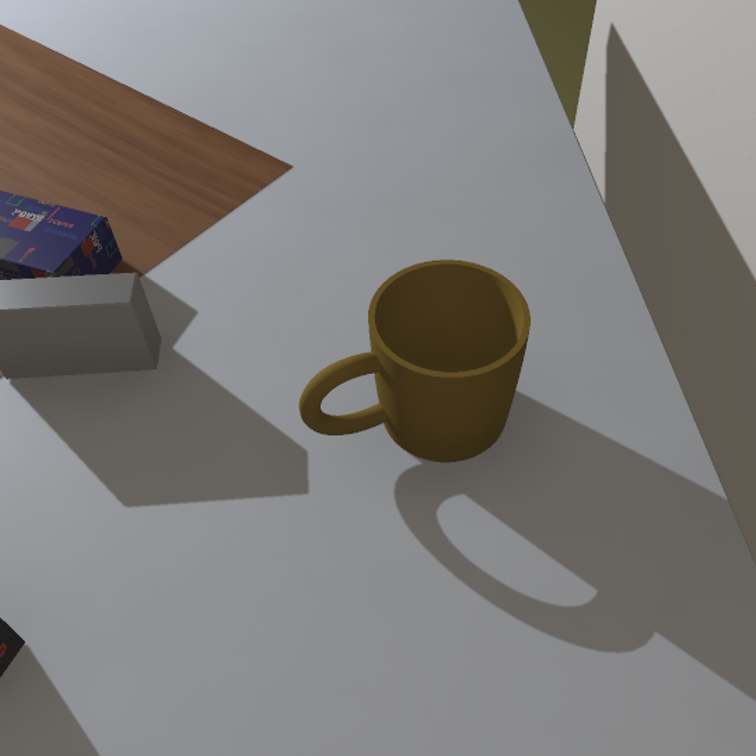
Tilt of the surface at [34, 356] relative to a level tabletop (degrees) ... 90
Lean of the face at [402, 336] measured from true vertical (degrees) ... 4
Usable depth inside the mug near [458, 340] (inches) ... 2.5
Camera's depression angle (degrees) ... 51
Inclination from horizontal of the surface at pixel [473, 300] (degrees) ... 88
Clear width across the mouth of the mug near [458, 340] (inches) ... 2.7
